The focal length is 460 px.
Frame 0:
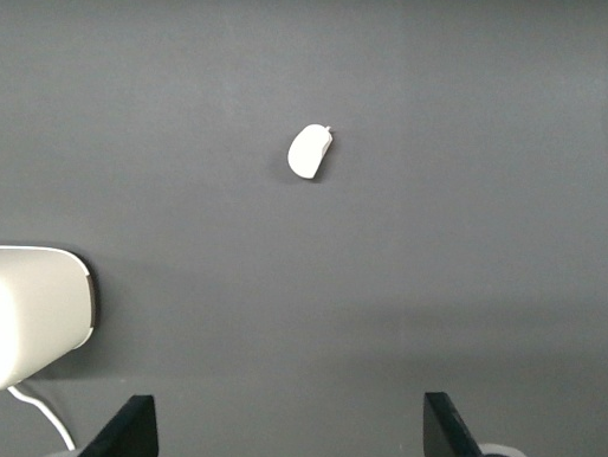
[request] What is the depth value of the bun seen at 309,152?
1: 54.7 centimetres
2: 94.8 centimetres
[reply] 1: 54.7 centimetres
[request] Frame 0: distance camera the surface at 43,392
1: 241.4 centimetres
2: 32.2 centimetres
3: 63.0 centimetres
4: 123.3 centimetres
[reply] 3: 63.0 centimetres
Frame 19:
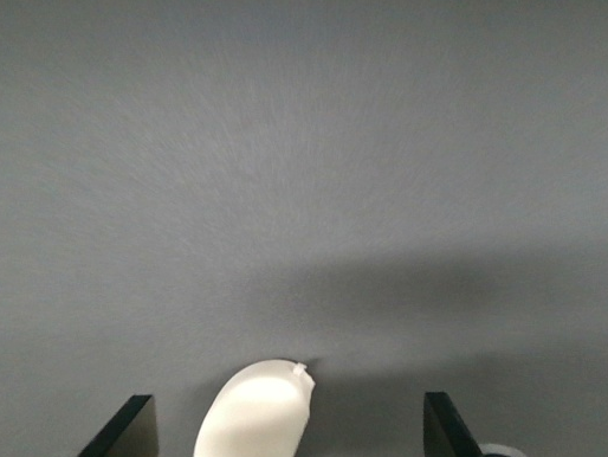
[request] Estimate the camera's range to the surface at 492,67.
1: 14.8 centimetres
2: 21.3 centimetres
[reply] 2: 21.3 centimetres
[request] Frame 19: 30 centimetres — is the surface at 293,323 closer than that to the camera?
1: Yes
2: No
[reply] 1: Yes
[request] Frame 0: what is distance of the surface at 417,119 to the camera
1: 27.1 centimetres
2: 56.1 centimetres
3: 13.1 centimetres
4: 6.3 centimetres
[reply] 2: 56.1 centimetres
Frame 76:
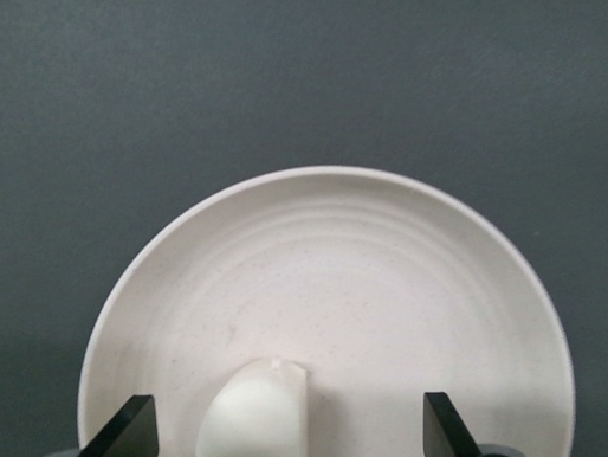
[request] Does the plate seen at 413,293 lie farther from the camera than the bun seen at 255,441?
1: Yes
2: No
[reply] 1: Yes
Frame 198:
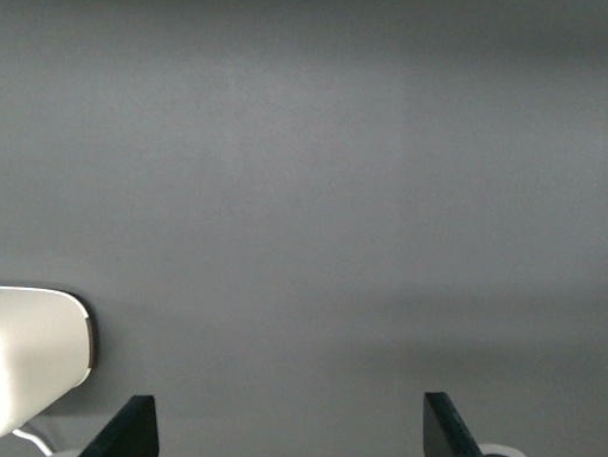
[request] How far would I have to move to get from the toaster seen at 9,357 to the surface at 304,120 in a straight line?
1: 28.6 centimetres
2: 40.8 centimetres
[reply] 2: 40.8 centimetres
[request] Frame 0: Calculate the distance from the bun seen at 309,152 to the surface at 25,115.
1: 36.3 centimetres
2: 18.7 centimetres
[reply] 1: 36.3 centimetres
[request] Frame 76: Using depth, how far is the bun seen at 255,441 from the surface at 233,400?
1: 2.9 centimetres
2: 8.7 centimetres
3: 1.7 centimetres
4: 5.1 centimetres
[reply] 3: 1.7 centimetres
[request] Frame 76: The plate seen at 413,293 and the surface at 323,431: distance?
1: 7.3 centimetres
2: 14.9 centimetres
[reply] 1: 7.3 centimetres
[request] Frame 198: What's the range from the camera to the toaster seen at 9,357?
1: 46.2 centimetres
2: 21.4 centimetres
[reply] 1: 46.2 centimetres
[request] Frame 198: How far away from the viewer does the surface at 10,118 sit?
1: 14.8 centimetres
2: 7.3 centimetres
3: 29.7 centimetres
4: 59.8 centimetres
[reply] 4: 59.8 centimetres
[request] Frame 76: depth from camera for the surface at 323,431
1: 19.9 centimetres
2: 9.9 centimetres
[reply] 1: 19.9 centimetres
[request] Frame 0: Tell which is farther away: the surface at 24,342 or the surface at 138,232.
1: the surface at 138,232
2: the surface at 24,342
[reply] 1: the surface at 138,232
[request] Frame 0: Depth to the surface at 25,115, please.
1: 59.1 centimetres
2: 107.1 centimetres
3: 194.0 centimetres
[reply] 1: 59.1 centimetres
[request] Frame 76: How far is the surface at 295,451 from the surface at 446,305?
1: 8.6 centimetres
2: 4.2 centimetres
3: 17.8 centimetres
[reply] 1: 8.6 centimetres
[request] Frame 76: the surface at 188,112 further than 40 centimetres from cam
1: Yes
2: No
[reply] 2: No
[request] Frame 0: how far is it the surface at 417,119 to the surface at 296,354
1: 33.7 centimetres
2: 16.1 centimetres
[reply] 1: 33.7 centimetres
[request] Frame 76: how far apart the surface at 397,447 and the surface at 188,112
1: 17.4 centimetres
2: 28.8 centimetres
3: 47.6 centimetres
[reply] 1: 17.4 centimetres
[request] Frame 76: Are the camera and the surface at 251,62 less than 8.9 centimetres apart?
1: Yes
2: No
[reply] 2: No
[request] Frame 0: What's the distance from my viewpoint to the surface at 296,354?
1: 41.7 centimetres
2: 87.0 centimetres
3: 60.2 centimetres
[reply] 3: 60.2 centimetres
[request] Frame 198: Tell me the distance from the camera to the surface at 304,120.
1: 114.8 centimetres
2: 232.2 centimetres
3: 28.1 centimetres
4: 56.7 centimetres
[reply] 4: 56.7 centimetres
